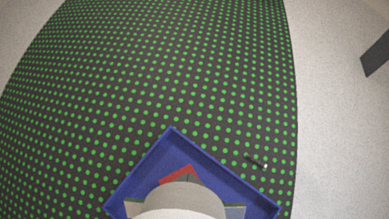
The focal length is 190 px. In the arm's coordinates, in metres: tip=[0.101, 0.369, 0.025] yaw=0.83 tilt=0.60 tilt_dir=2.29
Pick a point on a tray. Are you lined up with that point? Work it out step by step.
Tray: at (210, 173)
Spot straight below the gripper: (187, 180)
Gap right in the image ≈ 0.038 m
Gap up in the image ≈ 0.016 m
Image right, in the arm's axes = (cos(yaw), sin(yaw)) = (cos(0.83), sin(0.83)) = (0.675, 0.738)
Image up, in the arm's axes = (-sin(yaw), cos(yaw)) = (-0.738, 0.675)
Move = gap right × image right + gap up × image up = 0.038 × (0.675, 0.738) + 0.016 × (-0.738, 0.675) = (0.014, 0.039) m
New position = tip + move = (0.101, 0.369) + (0.014, 0.039) = (0.115, 0.408) m
Length of the move = √(0.014² + 0.039²) = 0.041 m
Lined up (within 0.02 m)? 0.041 ≥ 0.02, so no
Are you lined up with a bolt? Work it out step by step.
Bolt: at (257, 161)
Spot straight below the gripper: (187, 180)
Gap right in the image ≈ 0.121 m
Gap up in the image ≈ 0.035 m
Image right, in the arm's axes = (cos(yaw), sin(yaw)) = (cos(0.83), sin(0.83)) = (0.675, 0.738)
Image up, in the arm's axes = (-sin(yaw), cos(yaw)) = (-0.738, 0.675)
Move = gap right × image right + gap up × image up = 0.121 × (0.675, 0.738) + 0.035 × (-0.738, 0.675) = (0.056, 0.113) m
New position = tip + move = (0.101, 0.369) + (0.056, 0.113) = (0.157, 0.482) m
Length of the move = √(0.056² + 0.113²) = 0.126 m
Lined up (within 0.02 m)? 0.126 ≥ 0.02, so no
